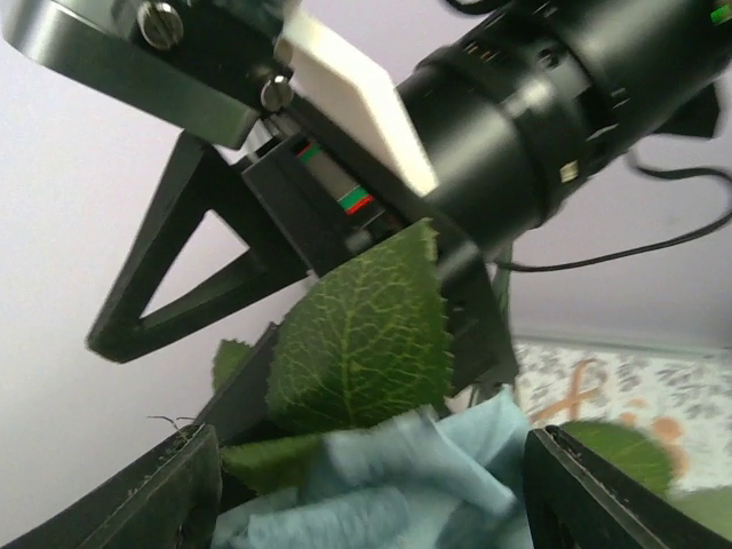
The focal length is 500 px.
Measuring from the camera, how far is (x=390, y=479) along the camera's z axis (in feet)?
0.286

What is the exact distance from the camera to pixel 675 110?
138mm

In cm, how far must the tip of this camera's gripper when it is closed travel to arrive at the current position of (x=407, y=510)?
1.2

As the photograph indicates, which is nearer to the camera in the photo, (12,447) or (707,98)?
(707,98)

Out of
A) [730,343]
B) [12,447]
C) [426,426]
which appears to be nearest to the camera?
[426,426]

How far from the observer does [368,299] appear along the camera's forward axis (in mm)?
87

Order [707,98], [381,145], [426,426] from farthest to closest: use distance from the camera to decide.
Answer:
[707,98]
[381,145]
[426,426]

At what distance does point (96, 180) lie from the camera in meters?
0.578

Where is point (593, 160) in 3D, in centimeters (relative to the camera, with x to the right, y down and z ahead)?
(5.9, -3.0, 12.9)

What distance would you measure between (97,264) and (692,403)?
708 mm

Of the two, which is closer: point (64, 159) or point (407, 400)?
point (407, 400)

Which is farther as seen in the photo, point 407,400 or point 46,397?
point 46,397

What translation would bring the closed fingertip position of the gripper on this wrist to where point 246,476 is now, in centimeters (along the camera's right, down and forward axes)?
(-2.5, 0.5, 0.1)

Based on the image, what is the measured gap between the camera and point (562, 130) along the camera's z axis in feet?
0.398

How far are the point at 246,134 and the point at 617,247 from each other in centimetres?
66.0

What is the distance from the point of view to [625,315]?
27.49 inches

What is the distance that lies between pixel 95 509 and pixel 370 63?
0.083 metres

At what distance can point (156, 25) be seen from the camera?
0.069 metres

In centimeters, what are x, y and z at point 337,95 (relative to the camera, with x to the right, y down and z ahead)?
(-0.6, -3.6, 9.9)

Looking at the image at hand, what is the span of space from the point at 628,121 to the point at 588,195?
53.9 cm

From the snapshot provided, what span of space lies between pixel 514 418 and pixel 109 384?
625 mm

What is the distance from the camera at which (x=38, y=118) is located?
51.9 cm

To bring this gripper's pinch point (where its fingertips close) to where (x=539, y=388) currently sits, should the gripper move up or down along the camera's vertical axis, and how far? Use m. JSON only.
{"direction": "down", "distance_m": 0.112}

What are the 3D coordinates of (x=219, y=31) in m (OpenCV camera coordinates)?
(-0.022, -0.036, 0.073)

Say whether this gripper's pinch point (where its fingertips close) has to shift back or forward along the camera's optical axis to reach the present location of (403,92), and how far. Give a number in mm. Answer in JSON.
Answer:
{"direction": "forward", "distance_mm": 34}

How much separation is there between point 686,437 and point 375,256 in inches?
22.92

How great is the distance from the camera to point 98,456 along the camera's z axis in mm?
598
